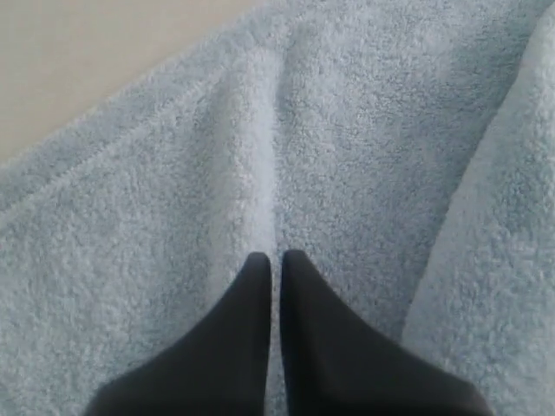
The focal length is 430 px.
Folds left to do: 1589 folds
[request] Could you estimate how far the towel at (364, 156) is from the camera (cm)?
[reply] about 20.4 centimetres
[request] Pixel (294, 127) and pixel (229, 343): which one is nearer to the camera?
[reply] pixel (229, 343)
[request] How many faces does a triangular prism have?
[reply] Five faces
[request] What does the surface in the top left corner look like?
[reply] Plain, smooth and beige
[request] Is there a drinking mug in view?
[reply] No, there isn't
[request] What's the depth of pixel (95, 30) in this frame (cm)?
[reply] about 22.7 centimetres
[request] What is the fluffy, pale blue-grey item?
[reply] It looks like a terry cloth towel.
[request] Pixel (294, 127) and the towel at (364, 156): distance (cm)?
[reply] about 3.7 centimetres
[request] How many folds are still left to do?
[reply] 1589 folds
